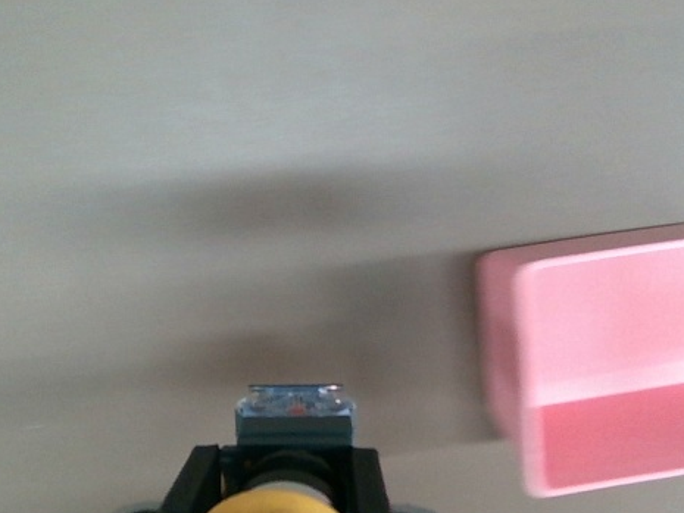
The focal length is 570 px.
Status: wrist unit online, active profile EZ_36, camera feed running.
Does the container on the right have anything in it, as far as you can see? No, the part of it in view looks empty.
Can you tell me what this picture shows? A pink, open container sits on a plain grey surface, with a dark gripper holding a clear bluish piece and a yellow rounded part at the bottom edge.
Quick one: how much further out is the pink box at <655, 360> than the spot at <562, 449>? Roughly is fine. about 45 mm
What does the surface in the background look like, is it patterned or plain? It's plain and smooth-looking, with only soft, blurry shadows across it.
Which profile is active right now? EZ_36
